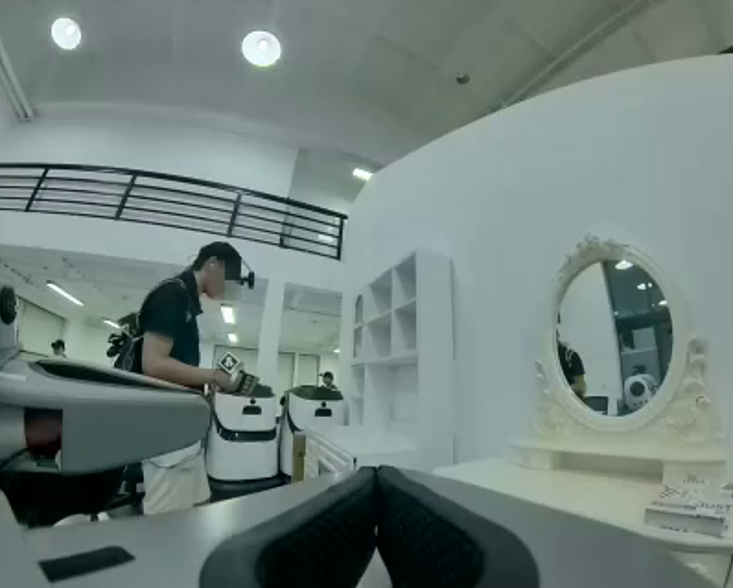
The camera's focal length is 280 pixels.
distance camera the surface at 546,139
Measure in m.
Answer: around 1.18 m
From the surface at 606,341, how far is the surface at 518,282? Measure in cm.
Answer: around 49 cm
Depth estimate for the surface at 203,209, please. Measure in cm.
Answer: around 335 cm
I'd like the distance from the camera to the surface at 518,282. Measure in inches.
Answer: around 48 in
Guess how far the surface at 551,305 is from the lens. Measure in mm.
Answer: around 1013 mm
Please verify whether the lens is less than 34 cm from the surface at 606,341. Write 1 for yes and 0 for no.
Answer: 0
